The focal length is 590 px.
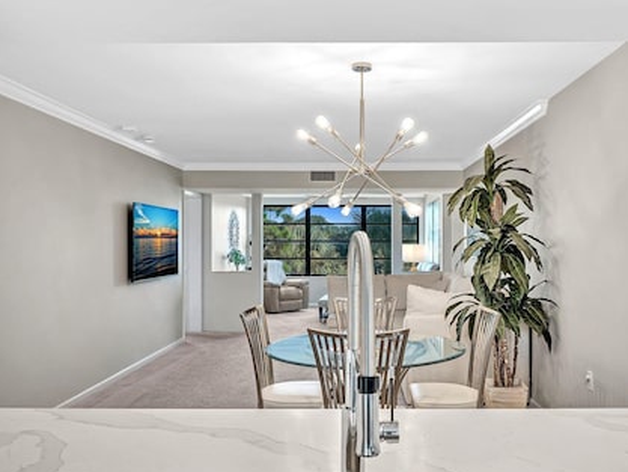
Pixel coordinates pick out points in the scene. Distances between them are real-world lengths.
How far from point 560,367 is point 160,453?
3.44m

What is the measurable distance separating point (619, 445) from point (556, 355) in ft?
10.1

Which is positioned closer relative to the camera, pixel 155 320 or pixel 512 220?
pixel 512 220

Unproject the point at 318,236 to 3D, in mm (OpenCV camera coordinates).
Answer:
(119, 13, 13216)

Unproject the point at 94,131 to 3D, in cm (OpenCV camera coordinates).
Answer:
(-190, -89, 538)

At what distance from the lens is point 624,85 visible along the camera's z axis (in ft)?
10.2

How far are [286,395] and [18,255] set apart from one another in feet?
7.41

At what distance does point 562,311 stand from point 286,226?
9.60 meters

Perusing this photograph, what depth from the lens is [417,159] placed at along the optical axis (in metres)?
7.32

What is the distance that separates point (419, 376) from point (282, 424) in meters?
3.14

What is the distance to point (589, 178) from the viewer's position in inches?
139

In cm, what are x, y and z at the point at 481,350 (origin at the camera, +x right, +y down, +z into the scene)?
(102, 70, 350)

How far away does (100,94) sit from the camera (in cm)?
446

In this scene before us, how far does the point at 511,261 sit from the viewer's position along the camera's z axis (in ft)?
12.9

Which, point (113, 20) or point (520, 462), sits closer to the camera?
point (520, 462)

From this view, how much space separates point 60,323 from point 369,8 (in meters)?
3.81

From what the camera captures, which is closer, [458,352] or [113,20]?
[113,20]

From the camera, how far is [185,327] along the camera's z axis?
337 inches

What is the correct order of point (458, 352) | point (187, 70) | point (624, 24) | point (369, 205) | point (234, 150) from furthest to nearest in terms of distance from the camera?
point (369, 205) → point (234, 150) → point (187, 70) → point (458, 352) → point (624, 24)

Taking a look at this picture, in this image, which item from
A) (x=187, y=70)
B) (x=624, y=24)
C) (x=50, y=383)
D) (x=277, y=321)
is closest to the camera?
(x=624, y=24)

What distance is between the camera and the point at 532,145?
15.5 feet

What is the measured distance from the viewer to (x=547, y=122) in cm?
435

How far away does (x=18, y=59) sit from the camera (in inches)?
148
